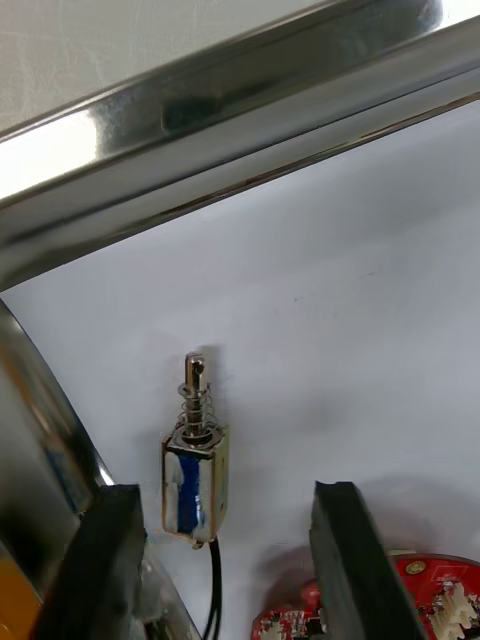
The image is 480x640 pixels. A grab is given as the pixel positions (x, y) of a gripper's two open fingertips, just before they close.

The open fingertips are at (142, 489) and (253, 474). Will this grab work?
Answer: Yes

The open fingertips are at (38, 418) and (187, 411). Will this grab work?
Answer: No

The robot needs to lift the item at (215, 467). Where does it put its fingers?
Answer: [[125, 453], [266, 449]]

